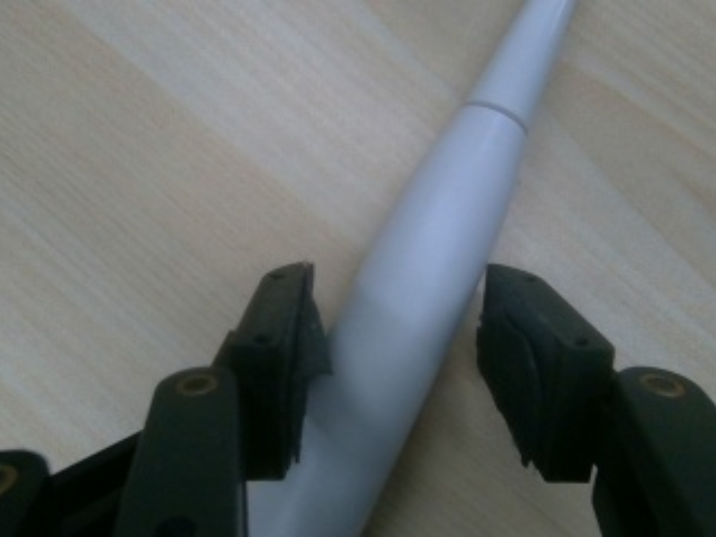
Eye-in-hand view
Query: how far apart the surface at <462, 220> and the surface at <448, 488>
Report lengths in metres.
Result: About 0.065 meters.
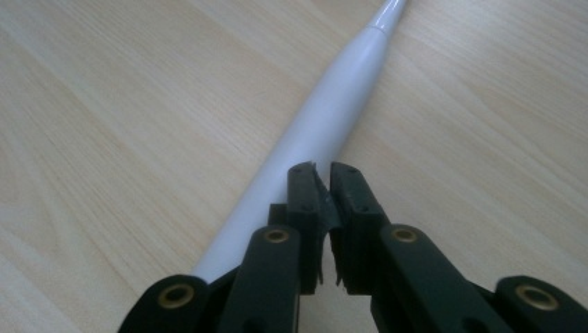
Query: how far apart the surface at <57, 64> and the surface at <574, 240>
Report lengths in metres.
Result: About 0.263 meters.
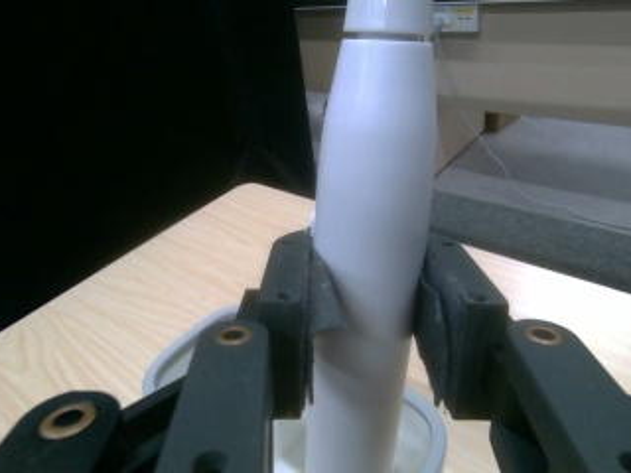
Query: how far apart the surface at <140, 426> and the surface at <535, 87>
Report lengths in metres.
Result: About 1.624 meters.
